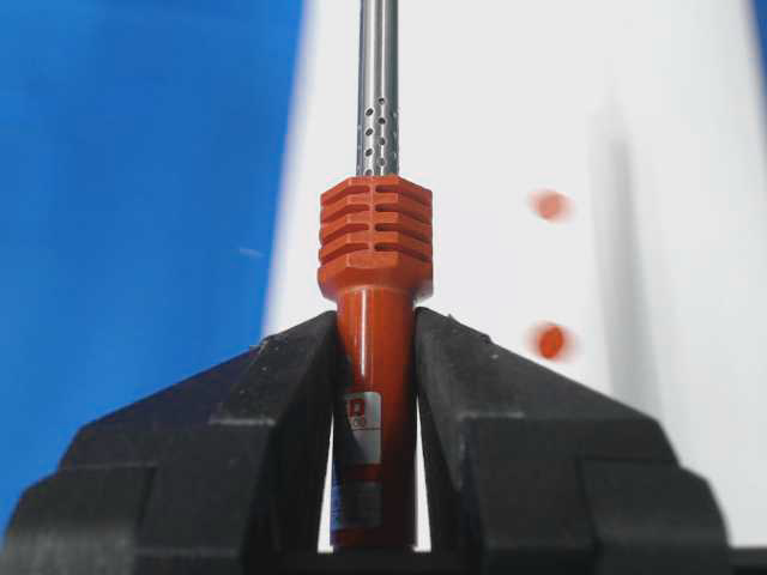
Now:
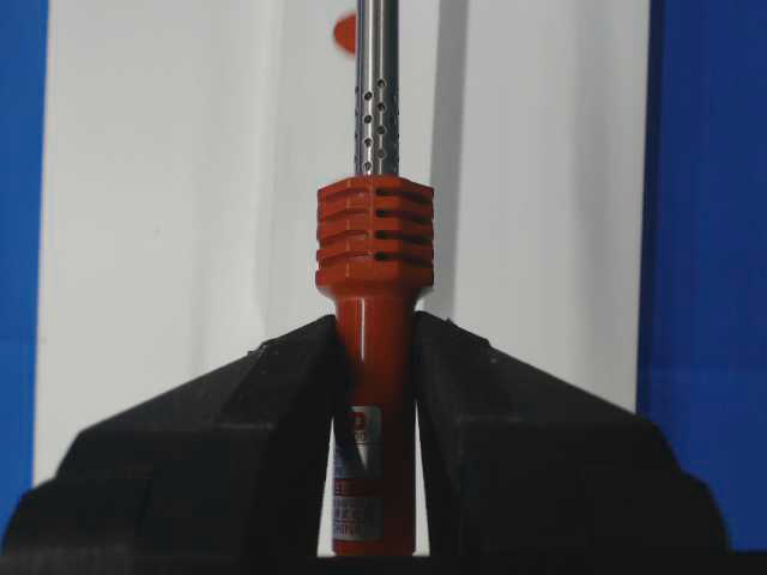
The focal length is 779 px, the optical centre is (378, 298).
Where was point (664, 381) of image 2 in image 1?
out of view
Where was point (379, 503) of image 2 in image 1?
moved
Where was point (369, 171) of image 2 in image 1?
moved
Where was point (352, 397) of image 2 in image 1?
moved
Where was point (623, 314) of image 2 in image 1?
out of view
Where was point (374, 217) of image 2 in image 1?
moved
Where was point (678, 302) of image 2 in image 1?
out of view
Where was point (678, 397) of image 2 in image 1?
out of view
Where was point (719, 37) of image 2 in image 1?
out of view
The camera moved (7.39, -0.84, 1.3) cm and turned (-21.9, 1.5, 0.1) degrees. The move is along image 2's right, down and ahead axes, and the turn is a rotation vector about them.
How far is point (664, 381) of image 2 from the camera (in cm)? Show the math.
In image 1: out of view, so can't triangulate
Estimated depth ≈ 30.8 cm
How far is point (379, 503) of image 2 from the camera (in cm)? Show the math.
In image 1: it moved, so can't triangulate
Estimated depth ≈ 14.3 cm
